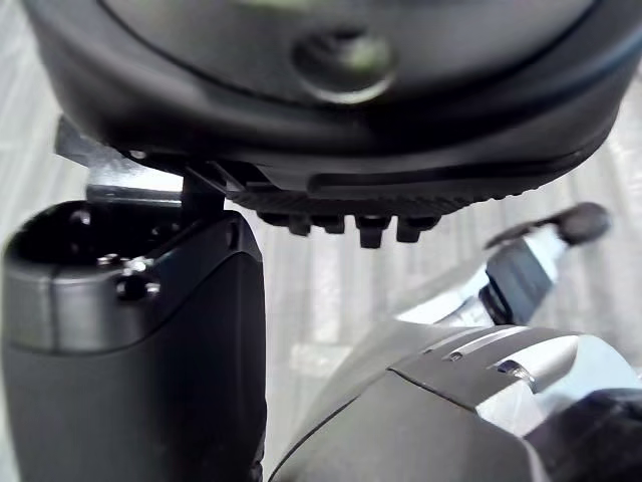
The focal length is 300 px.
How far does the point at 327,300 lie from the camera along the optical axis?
647 mm

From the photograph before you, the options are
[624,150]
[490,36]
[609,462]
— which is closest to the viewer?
[490,36]

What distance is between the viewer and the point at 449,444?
0.07m

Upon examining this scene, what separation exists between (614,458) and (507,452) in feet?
0.07

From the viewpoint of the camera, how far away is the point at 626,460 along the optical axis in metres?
0.06

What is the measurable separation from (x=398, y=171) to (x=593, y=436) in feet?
0.23

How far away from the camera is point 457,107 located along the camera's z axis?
43 millimetres

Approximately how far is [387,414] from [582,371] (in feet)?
0.17

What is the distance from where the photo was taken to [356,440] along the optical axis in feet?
0.24

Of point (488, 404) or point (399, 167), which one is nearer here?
point (399, 167)

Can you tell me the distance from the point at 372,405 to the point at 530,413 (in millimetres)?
38

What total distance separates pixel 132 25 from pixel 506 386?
10.2 centimetres

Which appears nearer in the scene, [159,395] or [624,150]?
[159,395]

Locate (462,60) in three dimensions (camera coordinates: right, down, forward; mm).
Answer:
(17, -24, 39)

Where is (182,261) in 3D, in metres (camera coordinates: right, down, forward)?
(-0.025, 0.003, 0.052)

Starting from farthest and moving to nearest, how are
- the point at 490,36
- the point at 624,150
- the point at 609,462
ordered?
the point at 624,150 → the point at 609,462 → the point at 490,36

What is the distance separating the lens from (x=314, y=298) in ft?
2.15

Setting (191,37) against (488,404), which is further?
(488,404)

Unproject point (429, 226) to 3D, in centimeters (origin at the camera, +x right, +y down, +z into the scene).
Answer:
(3.1, -0.6, 9.3)

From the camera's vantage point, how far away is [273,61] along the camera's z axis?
0.132 ft

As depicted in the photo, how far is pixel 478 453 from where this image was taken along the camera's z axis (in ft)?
0.21

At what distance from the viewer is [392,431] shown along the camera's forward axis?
0.07 m

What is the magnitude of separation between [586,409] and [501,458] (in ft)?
0.09
